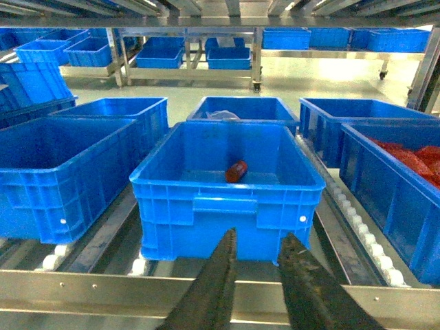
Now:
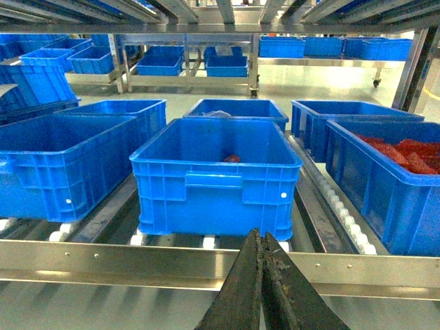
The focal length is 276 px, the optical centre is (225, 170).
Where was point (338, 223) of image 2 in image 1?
[358, 242]
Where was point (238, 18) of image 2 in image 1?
[244, 11]
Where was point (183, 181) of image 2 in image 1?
[190, 205]
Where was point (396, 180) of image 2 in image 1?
[431, 204]
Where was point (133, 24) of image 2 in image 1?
[132, 17]
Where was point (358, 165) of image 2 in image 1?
[380, 178]
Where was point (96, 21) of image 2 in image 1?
[91, 14]
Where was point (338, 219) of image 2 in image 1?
[357, 237]
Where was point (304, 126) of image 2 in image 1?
[314, 127]
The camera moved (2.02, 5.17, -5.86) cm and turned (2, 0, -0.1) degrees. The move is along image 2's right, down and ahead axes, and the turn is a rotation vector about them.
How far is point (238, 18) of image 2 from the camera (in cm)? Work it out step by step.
Same point in image 1: (244, 11)
Lens distortion: small
Corrected for the turn = (244, 11) rotated by (-2, 0, 0.1) degrees = (244, 24)
Parallax in x = 244 - 238 = 6 px, too small to triangulate
Depth ~ 113.3 cm
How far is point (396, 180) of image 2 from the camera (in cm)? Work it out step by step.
Same point in image 1: (431, 204)
Lens distortion: small
Corrected for the turn = (431, 204) rotated by (-2, 0, 0.1) degrees = (432, 214)
Parallax in x = 432 - 396 = 36 px
Pixels from centre = 432 - 225 = 207 px
Depth = (focal length * move right - pixels from centre * move ahead) / parallax = (276 * 2.02 - 207 * (-5.86)) / 36 = (557.52 - (-1213.02)) / 36 = 1770.54 / 36 = 49.2 cm
